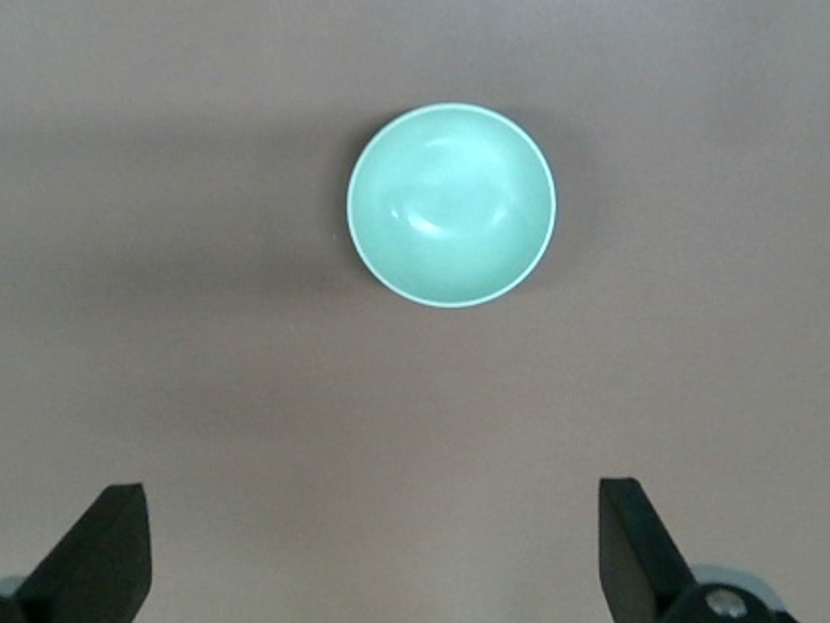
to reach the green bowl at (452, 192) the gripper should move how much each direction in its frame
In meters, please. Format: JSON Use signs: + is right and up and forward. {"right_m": 0.033, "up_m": 0.033, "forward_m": 0.374}
